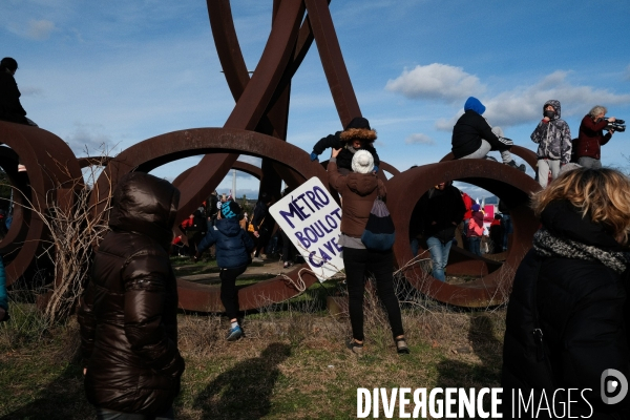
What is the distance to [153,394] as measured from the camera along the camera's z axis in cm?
259

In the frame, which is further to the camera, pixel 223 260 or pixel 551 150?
pixel 551 150

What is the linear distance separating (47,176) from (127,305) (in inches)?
185

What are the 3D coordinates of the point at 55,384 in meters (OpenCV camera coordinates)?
(-1.97, 1.33, 4.77)

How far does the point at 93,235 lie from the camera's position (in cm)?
600

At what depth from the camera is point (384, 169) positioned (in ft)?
41.2

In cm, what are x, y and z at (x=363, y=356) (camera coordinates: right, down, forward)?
(42, 126, 539)

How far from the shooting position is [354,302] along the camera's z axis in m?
5.39

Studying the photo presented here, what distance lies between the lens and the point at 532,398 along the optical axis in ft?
7.82

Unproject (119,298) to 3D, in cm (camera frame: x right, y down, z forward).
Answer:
(-82, 37, 262)

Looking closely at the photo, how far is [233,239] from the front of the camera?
20.6ft

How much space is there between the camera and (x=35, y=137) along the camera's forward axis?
22.7ft

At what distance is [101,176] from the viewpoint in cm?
642

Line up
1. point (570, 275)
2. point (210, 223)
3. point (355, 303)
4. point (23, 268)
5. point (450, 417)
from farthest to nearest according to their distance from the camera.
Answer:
point (210, 223) → point (23, 268) → point (355, 303) → point (450, 417) → point (570, 275)

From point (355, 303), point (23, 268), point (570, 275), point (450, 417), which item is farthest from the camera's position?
point (23, 268)

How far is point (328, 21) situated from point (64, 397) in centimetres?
589

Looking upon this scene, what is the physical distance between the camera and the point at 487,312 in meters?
6.93

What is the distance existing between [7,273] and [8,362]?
2.10 meters

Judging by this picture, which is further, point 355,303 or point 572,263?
point 355,303

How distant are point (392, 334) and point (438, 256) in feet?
8.03

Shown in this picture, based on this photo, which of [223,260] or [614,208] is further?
[223,260]

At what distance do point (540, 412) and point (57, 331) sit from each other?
16.0 ft

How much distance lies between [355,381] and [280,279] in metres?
1.98
